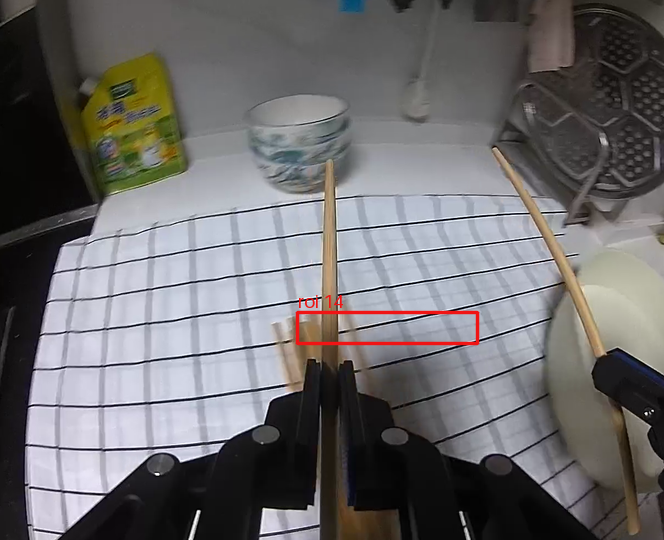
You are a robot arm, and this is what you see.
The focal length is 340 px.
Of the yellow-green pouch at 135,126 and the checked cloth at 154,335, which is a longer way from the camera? The yellow-green pouch.
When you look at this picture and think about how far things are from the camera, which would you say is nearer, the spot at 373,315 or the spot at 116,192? The spot at 373,315.
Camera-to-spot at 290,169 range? 14.2 inches.
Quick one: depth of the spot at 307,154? 13.7 inches.
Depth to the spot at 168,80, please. 13.9 inches.
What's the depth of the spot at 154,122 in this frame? 14.5 inches.
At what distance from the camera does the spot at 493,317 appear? 12.7 inches.
